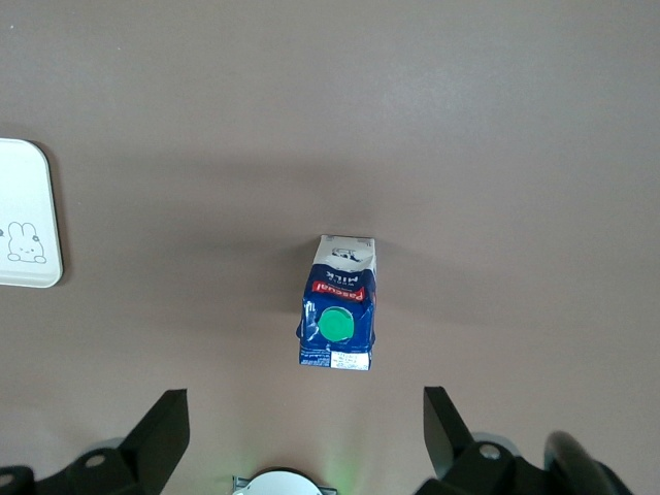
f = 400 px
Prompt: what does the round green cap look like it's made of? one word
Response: plastic

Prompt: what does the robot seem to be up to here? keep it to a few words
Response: reaching to pick up a carton

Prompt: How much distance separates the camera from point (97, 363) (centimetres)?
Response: Roughly 65.8cm.

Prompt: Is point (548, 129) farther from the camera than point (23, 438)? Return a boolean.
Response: False

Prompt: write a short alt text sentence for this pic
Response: a blue and white carton with a green cap sits on a plain surface in front of a black gripper, with a white bunny-print item at the left edge.

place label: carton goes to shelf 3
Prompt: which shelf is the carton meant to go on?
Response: shelf 3

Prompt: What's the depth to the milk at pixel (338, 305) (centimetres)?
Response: Roughly 38.8cm.

